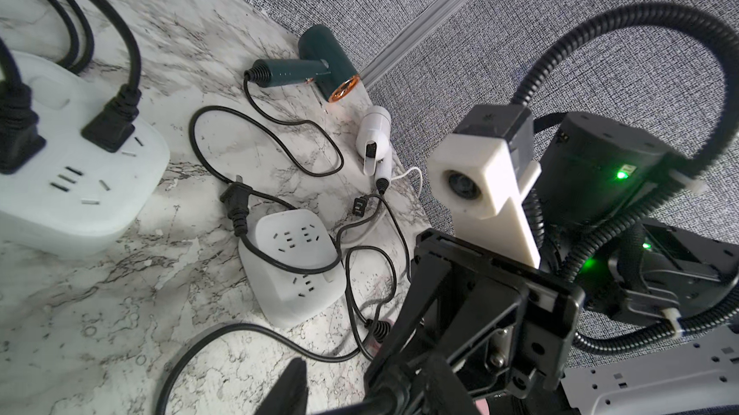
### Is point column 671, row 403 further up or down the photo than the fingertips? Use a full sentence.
In the photo, point column 671, row 403 appears further down.

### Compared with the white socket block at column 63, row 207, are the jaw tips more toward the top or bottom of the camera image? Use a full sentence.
The jaw tips are nearer the bottom of the camera image than the white socket block at column 63, row 207.

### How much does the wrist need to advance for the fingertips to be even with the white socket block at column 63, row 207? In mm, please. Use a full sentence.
The forward distance from the fingertips along the tool axis to the white socket block at column 63, row 207 is 68 mm.

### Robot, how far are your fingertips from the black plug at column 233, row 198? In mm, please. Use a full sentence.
The separation between the fingertips and the black plug at column 233, row 198 measures 199 mm.

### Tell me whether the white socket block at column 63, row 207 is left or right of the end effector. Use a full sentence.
In this image, the white socket block at column 63, row 207 sits on the gripper's left.

